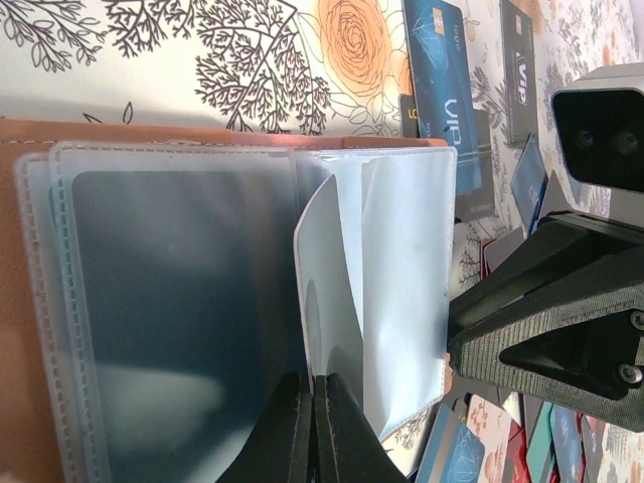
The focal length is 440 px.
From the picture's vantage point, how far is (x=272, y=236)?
105 mm

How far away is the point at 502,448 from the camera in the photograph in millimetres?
231

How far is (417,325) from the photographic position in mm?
148

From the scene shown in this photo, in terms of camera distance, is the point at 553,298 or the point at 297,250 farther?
the point at 553,298

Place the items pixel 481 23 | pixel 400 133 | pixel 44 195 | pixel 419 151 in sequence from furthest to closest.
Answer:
pixel 481 23, pixel 400 133, pixel 419 151, pixel 44 195

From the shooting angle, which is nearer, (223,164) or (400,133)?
(223,164)

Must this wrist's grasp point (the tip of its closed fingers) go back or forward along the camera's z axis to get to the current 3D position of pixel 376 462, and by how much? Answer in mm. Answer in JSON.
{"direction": "back", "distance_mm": 37}

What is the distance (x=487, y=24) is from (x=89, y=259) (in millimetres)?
235

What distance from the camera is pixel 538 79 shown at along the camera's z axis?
0.295 metres

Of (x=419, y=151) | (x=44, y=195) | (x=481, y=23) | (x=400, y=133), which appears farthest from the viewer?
(x=481, y=23)

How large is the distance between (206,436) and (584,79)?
18.3 centimetres

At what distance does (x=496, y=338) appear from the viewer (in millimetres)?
150

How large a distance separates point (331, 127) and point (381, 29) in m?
0.051

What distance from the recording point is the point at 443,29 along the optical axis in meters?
0.193

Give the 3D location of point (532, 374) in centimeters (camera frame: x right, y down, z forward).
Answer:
(7.4, 4.7, 15.6)

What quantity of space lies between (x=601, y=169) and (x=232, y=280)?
157mm

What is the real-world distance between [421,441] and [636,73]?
158 millimetres

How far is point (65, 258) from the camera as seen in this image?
71mm

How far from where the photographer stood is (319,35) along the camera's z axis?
134 mm

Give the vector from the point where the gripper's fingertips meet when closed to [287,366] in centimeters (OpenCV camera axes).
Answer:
(-0.7, -0.2, 1.5)

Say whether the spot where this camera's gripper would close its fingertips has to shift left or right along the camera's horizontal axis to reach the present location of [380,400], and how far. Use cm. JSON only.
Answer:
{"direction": "right", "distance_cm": 2.0}

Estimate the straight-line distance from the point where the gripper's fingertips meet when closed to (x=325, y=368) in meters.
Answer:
0.017

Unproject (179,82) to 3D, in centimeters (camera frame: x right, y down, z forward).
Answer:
(-3.3, -3.7, 9.9)

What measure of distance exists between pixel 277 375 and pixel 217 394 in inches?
0.68

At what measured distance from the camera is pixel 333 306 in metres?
0.116

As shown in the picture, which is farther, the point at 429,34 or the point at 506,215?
the point at 506,215

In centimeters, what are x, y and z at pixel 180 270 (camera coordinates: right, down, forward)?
(-2.8, 0.6, 8.6)
